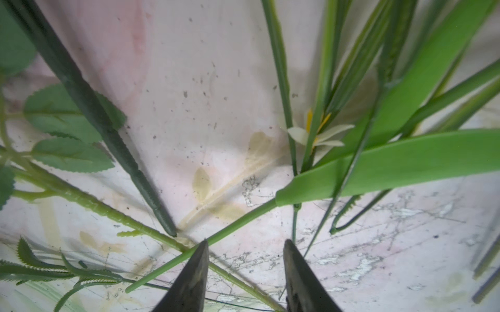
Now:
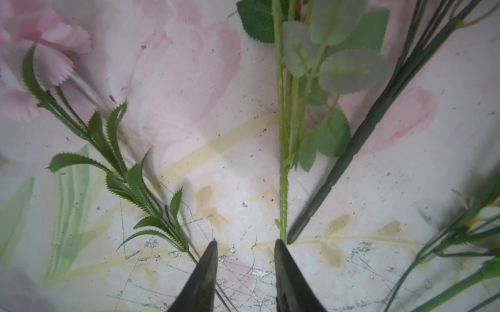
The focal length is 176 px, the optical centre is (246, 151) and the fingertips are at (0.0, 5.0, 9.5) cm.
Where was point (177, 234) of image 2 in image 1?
[106, 273]
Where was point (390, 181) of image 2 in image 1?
[197, 101]
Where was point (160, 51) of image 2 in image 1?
out of view
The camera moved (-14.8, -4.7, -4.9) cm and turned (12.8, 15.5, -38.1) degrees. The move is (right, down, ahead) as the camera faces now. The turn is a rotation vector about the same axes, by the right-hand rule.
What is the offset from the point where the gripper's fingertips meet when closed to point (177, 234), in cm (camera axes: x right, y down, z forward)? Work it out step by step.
Same point in image 1: (106, 273)
Lens distortion: small
With the camera's turn undone = (106, 273) rotated by (-12.8, -15.5, 38.1) degrees = (-139, 193)
Shift in x = -139 - 177 = -316 px
Pixels from centre = -139 - 246 = -385 px
Depth = (focal length * move right - pixels from centre * move ahead) / shift = (176 * (-14.8) - (-385) * (-4.9)) / (-316) = (-2604.8 - 1886.5) / (-316) = -4491.3 / (-316) = 14.2 cm
Right of the camera ~ -5.6 cm
Down from the camera ~ 6.3 cm
Offset = (right, down, depth) - fingertips = (-5.6, 6.3, 14.2) - (0.0, 5.0, 9.5) = (-5.6, 1.3, 4.7) cm
Between the fingers? no
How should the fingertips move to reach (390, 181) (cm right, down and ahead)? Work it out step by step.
Same point in image 1: (197, 101)
Lens distortion: small
With the camera's turn undone = (197, 101) rotated by (-12.8, -15.5, 38.1) degrees = (180, 101)
Shift in x = 180 - 390 = -210 px
Pixels from centre = 180 - 246 = -66 px
Depth = (focal length * move right - pixels from centre * move ahead) / shift = (176 * (-14.8) - (-66) * (-4.9)) / (-210) = (-2604.8 - 323.4) / (-210) = -2928.2 / (-210) = 13.9 cm
Right of the camera ~ 11.5 cm
Down from the camera ~ 2.2 cm
Offset = (right, down, depth) - fingertips = (11.5, 2.2, 13.9) - (0.0, 5.0, 9.5) = (11.5, -2.8, 4.4) cm
Between the fingers? no
